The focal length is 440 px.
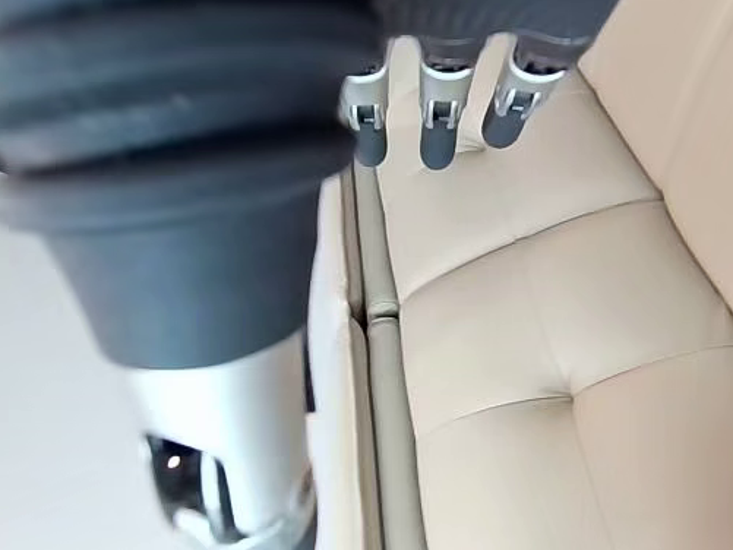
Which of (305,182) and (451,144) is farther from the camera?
(451,144)

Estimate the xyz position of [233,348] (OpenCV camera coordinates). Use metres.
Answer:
(-0.020, 0.011, 0.067)

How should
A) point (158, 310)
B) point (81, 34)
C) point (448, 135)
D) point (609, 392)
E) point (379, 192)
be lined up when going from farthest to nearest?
point (379, 192) → point (609, 392) → point (448, 135) → point (158, 310) → point (81, 34)

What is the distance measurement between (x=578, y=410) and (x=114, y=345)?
511mm

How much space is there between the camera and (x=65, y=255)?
0.061 metres

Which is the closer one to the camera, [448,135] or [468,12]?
[468,12]

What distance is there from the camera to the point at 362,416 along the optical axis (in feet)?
2.128

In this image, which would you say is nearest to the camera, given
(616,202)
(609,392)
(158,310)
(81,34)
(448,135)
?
(81,34)

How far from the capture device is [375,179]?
86.6cm

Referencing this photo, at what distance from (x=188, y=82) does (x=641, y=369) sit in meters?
0.535

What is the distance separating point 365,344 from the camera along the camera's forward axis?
0.723 metres

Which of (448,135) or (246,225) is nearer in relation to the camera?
(246,225)

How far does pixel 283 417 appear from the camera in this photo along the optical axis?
7.9 cm

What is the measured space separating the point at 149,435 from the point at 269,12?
70 mm

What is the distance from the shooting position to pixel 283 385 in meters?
0.076

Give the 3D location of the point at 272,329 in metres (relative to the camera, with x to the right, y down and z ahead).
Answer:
(-0.014, 0.008, 0.068)

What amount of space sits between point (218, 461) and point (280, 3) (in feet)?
0.236

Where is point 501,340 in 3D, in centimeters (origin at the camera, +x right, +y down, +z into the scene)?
(17.4, 8.3, 57.0)

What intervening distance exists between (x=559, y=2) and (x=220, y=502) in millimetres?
106

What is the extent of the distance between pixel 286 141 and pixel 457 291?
615mm

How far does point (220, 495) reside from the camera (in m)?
0.083

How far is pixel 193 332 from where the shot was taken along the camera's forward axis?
65 mm

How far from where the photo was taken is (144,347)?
6.7cm
